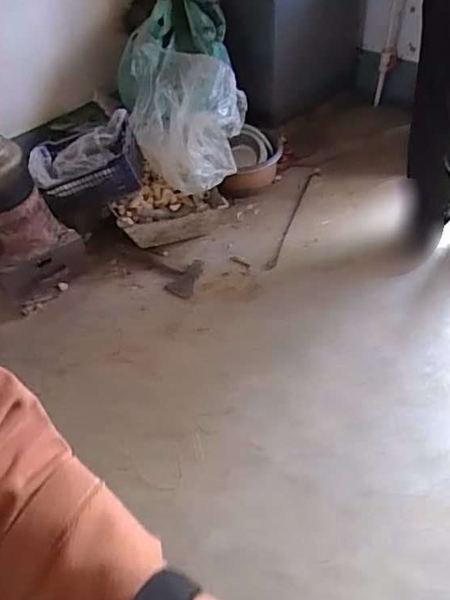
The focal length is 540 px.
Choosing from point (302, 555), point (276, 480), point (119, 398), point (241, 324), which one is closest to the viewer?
point (302, 555)

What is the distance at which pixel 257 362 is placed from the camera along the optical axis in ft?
4.89

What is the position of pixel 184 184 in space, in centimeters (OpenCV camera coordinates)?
(-14.2, -41.2, 191.0)

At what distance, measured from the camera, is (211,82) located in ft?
5.77

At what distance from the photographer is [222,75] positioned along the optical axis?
5.784 ft

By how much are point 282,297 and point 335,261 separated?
0.780 ft

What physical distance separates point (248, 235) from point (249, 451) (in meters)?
0.83

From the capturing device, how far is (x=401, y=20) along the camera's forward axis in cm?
233.5

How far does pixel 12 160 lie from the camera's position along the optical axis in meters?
1.45

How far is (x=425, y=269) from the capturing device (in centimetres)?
175.4

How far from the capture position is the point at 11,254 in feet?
5.15

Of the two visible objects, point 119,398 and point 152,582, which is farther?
point 119,398

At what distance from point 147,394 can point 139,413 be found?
0.215 feet

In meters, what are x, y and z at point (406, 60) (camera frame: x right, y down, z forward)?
(0.826, -1.092, 2.447)

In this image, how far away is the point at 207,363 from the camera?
148.5 cm

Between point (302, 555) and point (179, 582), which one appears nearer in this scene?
point (179, 582)

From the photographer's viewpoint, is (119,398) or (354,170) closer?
(119,398)

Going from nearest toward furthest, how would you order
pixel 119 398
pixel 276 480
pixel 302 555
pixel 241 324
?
1. pixel 302 555
2. pixel 276 480
3. pixel 119 398
4. pixel 241 324

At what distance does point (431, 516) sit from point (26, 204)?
4.305 feet

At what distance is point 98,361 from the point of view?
1528 millimetres

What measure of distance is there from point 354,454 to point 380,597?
306mm

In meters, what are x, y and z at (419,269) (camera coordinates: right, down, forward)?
(0.625, -0.100, 1.744)

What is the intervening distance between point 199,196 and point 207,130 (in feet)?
0.75
